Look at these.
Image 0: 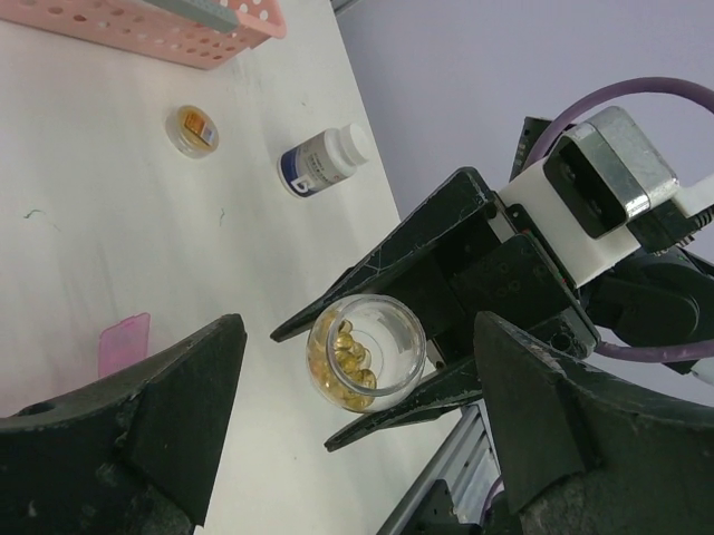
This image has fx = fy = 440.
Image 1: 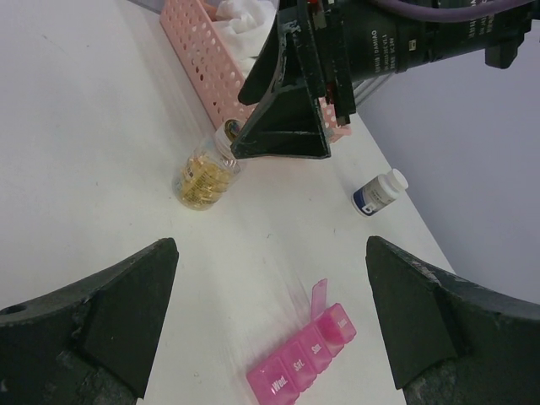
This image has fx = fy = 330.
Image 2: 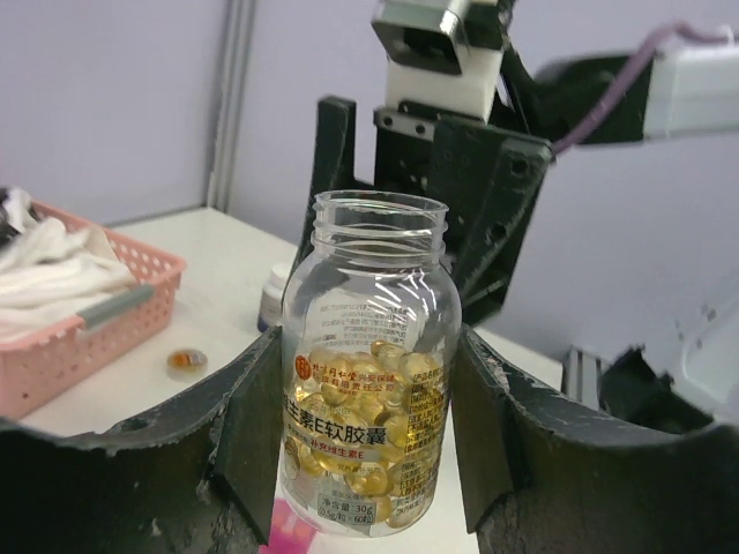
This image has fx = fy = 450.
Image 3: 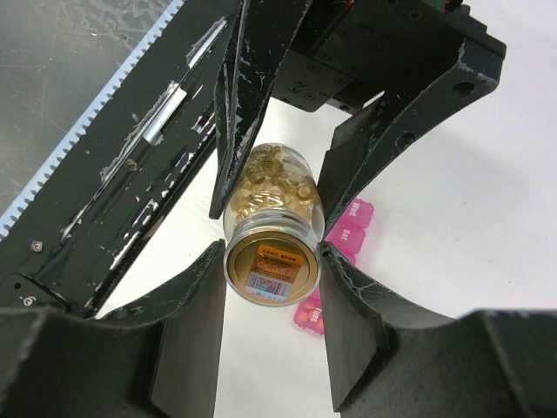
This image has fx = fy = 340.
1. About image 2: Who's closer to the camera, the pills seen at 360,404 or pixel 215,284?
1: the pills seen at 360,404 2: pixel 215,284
1
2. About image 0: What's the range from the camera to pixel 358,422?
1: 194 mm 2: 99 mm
1
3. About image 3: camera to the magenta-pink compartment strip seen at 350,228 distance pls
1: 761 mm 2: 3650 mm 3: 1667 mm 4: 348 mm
4
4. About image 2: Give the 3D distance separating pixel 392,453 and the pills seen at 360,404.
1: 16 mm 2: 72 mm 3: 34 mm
1
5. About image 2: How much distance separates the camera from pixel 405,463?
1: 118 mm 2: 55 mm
1
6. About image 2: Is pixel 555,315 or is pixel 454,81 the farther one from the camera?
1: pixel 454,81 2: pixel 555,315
2
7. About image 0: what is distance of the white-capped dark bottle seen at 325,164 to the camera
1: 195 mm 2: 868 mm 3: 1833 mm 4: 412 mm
4
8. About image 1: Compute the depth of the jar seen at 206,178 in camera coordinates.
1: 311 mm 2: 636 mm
1
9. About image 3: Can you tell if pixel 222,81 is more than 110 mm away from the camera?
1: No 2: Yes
2
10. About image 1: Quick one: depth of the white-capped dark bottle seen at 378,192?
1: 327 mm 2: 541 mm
2
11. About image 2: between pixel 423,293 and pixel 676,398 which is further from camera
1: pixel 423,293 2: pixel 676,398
2
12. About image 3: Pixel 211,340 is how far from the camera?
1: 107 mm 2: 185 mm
1
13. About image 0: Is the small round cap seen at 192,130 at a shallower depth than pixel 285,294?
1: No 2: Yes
2
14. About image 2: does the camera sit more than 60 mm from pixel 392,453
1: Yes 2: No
1
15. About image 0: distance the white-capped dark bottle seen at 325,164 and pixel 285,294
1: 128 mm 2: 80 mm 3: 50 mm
1
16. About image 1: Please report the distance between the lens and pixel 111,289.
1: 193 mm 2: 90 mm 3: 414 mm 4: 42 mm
2
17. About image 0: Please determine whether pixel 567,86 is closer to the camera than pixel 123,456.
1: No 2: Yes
1
